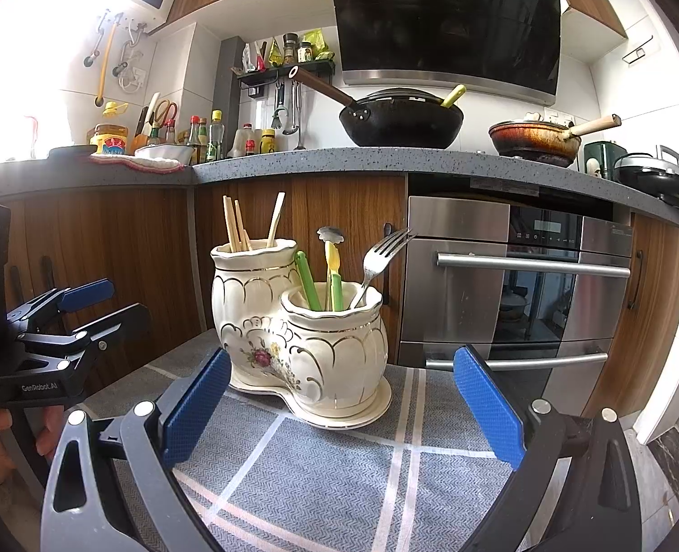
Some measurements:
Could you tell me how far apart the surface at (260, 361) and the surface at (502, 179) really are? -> I get 46.9 cm.
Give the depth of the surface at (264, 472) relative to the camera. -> 17.1 cm, roughly.
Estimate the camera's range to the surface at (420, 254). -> I'd estimate 49.9 cm.
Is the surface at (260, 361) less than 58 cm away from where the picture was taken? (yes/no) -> yes
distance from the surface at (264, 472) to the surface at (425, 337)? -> That's roughly 43.6 cm.
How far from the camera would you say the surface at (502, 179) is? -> I'd estimate 40.9 cm.
